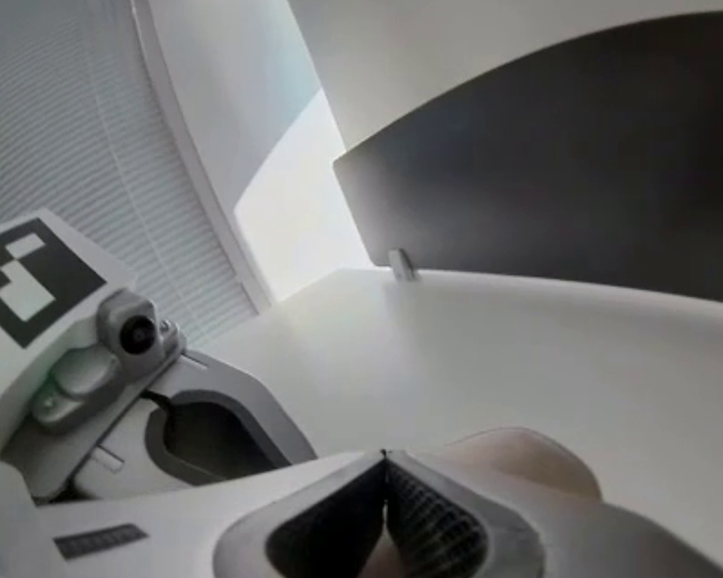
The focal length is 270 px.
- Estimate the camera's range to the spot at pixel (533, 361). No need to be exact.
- around 21 centimetres
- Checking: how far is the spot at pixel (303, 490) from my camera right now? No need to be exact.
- around 7 centimetres
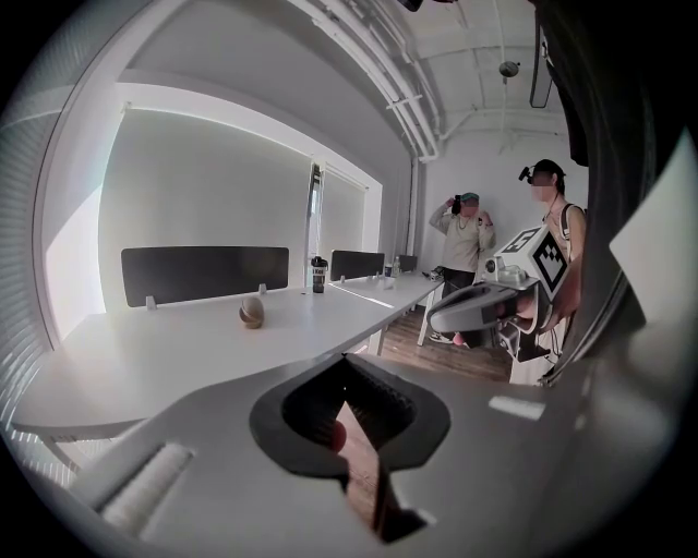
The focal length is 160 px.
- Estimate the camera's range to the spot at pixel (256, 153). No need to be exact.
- around 78 centimetres
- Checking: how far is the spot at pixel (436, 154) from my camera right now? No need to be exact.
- around 216 centimetres
